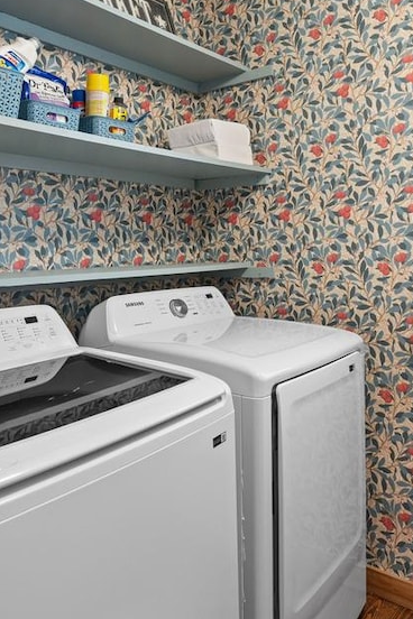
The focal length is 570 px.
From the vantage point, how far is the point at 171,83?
2.47 m

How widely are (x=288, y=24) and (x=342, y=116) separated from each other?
0.50 m

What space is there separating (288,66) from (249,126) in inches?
12.3

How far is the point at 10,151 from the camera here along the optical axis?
1.85 metres

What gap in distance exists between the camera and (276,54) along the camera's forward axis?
235 cm

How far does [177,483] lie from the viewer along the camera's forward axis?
4.20 feet

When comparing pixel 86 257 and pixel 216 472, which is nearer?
pixel 216 472

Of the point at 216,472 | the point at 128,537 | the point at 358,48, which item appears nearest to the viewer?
the point at 128,537

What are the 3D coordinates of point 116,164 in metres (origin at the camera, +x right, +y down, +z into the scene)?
(-0.35, -0.57, 2.16)

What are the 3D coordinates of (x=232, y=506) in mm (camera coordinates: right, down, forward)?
(64, 462, 1449)

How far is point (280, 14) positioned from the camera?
2309mm

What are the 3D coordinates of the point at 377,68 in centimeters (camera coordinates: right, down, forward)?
(66, -93, 207)

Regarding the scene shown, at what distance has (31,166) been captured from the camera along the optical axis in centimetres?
193

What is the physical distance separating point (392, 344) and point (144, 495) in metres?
1.30

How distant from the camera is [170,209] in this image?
2550mm

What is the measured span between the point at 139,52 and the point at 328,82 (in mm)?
777

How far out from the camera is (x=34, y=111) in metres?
1.62

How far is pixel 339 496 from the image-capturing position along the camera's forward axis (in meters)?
1.92

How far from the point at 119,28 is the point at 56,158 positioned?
0.52 metres

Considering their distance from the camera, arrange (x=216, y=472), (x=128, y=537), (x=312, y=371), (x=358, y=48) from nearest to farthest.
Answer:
(x=128, y=537), (x=216, y=472), (x=312, y=371), (x=358, y=48)

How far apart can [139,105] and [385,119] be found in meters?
1.02

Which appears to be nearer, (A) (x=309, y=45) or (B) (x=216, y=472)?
(B) (x=216, y=472)

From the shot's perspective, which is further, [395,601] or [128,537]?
[395,601]
